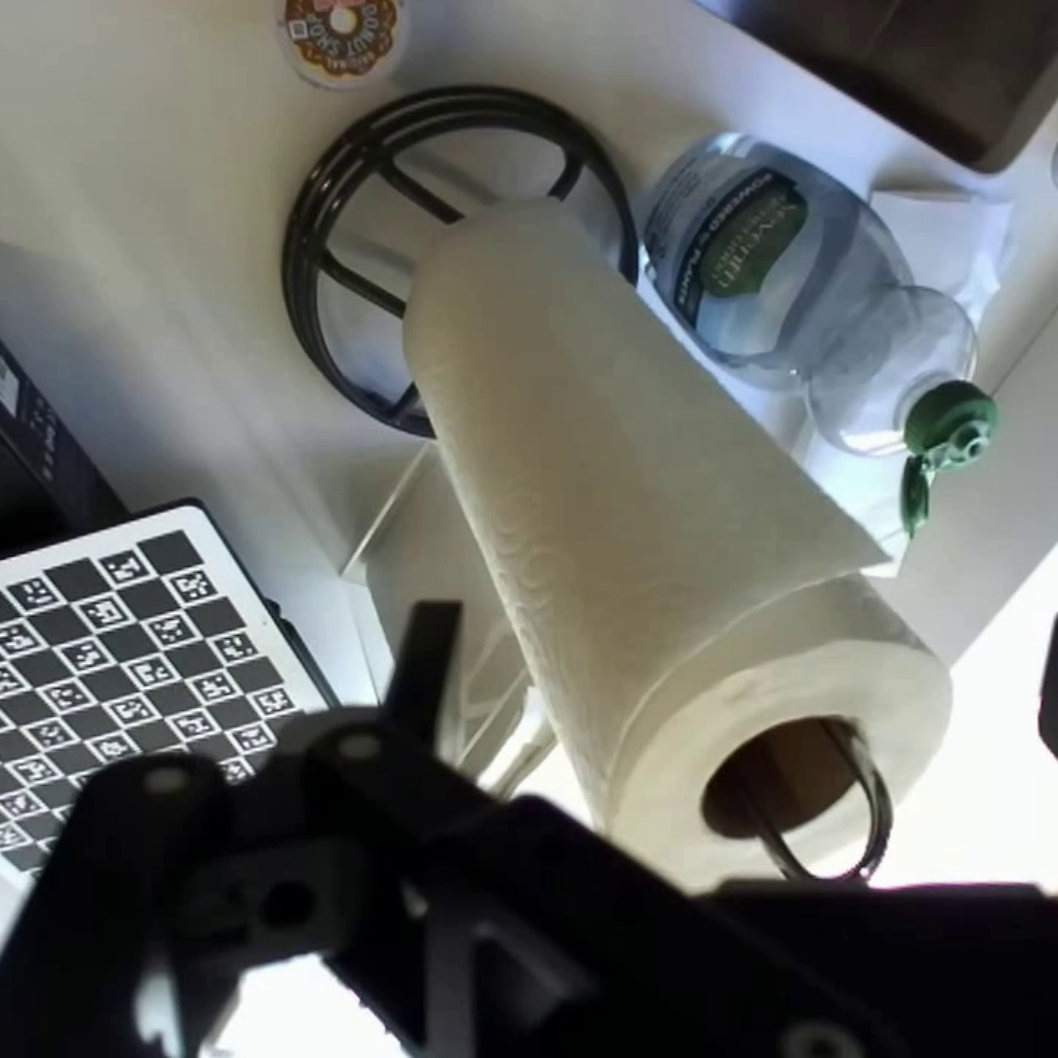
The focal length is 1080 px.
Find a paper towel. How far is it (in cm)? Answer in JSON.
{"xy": [707, 629], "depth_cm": 22.7}
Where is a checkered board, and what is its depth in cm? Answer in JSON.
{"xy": [93, 651], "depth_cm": 46.0}
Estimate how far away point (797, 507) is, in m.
0.25
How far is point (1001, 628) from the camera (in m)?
0.65
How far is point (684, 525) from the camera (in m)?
0.25
